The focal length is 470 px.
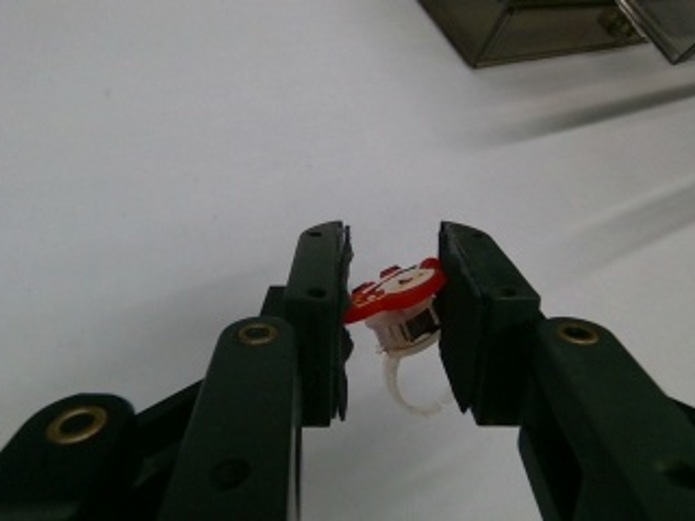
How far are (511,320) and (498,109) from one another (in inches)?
7.24

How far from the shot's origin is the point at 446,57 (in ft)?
0.795

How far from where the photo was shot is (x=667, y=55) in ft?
0.531

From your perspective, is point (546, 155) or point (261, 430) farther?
point (546, 155)

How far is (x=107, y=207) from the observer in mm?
154

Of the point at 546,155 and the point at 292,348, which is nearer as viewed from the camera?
the point at 292,348

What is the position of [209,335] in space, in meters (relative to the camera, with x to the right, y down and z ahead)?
(-0.041, 0.022, 0.142)

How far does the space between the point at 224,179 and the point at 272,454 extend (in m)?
0.134

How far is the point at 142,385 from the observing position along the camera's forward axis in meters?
0.131

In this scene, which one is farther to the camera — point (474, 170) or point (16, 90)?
point (474, 170)

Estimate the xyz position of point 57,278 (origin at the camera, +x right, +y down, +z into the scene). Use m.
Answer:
(-0.084, 0.005, 0.139)

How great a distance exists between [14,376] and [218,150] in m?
0.096

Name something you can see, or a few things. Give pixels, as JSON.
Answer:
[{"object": "red-topped ring", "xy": [398, 296]}]

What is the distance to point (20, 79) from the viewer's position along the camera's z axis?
0.169 meters

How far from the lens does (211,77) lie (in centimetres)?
19.3

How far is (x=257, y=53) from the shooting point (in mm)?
208

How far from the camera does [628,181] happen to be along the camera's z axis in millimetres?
233

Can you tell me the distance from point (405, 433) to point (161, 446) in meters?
0.091
